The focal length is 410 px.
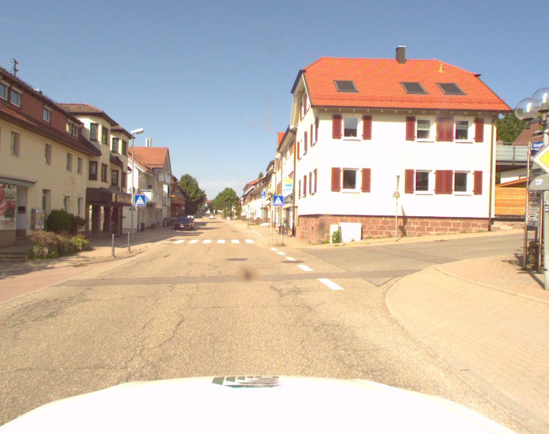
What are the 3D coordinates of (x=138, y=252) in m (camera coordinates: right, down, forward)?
(-6.54, 1.66, 19.02)

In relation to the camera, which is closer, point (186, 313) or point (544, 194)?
point (186, 313)

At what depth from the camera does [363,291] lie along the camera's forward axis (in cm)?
844

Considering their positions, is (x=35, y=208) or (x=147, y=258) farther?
(x=35, y=208)

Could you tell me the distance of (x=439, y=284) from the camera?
906cm

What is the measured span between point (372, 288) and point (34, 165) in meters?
19.1

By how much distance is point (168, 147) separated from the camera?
52679mm

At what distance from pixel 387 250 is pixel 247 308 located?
1156 cm

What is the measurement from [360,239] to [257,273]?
1215 centimetres

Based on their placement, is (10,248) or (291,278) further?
(10,248)

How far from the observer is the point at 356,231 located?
74.2 feet

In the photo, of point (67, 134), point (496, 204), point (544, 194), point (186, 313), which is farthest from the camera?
point (67, 134)

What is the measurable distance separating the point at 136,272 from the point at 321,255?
7.64 metres

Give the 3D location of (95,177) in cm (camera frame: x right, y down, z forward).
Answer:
(-1410, -303, 3108)

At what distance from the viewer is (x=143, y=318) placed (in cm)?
616

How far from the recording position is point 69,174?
24825mm

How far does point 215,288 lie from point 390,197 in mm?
16141

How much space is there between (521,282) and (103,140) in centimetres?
2863

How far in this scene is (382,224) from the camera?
23134 mm

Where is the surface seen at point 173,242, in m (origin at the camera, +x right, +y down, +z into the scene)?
(-6.96, 1.73, 27.24)

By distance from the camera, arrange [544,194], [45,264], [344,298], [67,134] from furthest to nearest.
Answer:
1. [67,134]
2. [45,264]
3. [544,194]
4. [344,298]

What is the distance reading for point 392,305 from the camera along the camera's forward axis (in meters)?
7.02

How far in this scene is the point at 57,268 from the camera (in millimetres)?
13471
